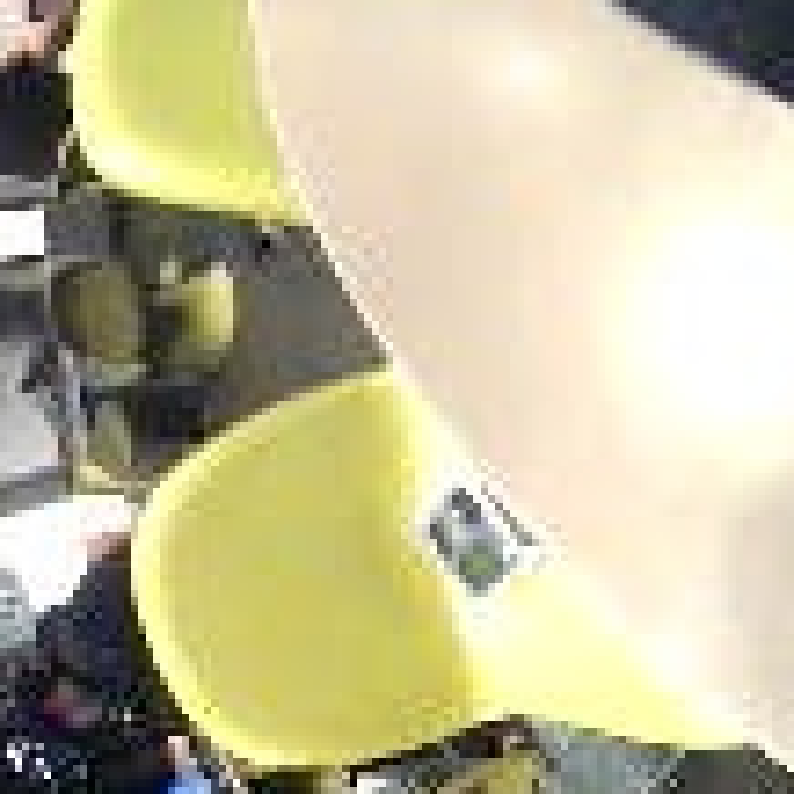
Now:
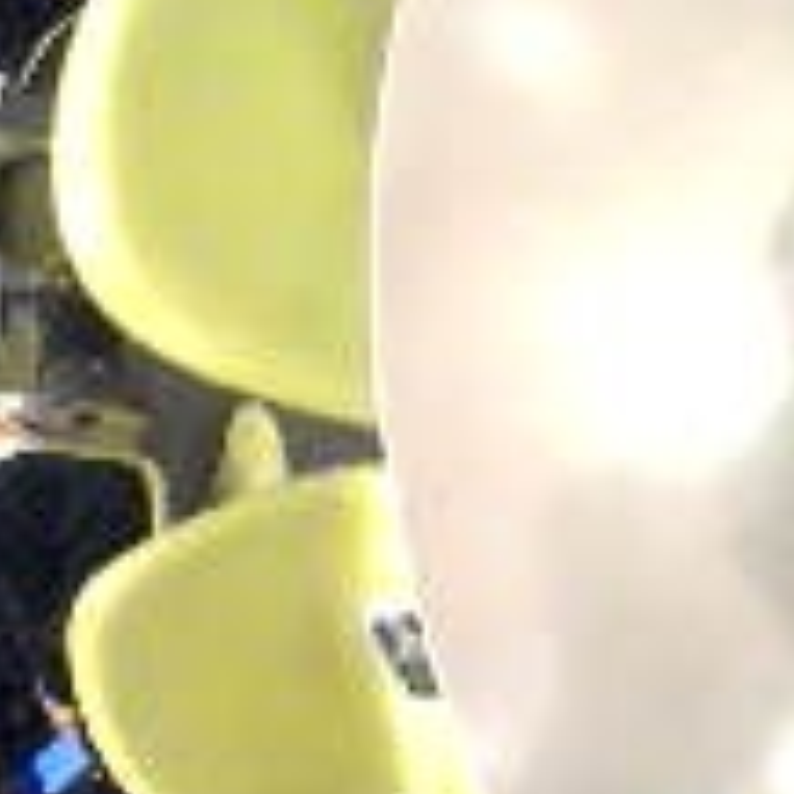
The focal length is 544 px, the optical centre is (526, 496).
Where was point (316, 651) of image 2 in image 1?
[373, 561]
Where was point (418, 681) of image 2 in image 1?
[480, 568]
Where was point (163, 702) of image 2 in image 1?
[223, 614]
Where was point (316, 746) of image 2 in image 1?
[384, 657]
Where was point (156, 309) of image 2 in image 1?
[151, 154]
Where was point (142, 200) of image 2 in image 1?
[137, 91]
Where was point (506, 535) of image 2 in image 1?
[329, 44]
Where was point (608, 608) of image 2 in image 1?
[382, 14]
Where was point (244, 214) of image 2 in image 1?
[210, 85]
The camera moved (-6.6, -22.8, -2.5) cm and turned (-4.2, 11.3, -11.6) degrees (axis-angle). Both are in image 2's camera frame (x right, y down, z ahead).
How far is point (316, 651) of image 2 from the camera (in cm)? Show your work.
Match in image 1: (373, 561)
Lens distortion: too large to triangulate
Estimated depth ≈ 69.5 cm
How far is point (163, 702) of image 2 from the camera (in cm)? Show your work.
Match in image 1: (223, 614)
Lens distortion: too large to triangulate
Estimated depth ≈ 54.1 cm
